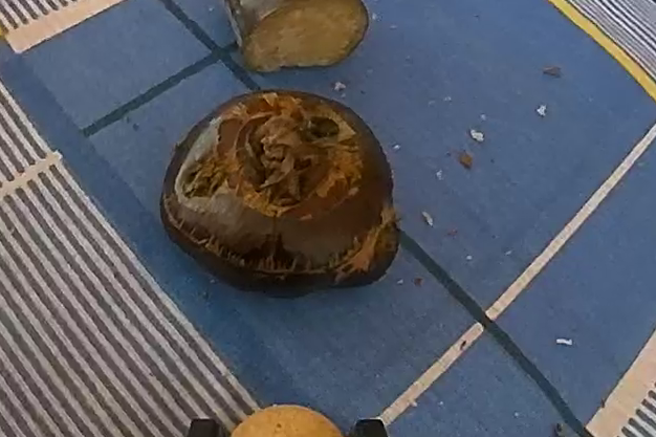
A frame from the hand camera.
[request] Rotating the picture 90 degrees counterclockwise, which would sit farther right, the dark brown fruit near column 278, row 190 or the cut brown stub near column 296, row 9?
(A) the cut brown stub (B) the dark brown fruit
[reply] (B)
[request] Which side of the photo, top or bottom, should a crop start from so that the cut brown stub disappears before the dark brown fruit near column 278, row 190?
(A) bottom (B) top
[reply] (B)
